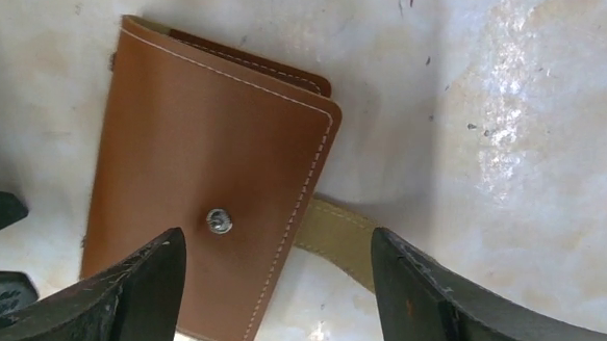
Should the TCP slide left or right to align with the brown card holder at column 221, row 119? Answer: Left
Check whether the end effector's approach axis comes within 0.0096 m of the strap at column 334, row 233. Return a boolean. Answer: False
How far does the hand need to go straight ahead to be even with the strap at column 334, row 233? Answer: 0.009 m
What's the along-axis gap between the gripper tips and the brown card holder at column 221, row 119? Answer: 0.024 m
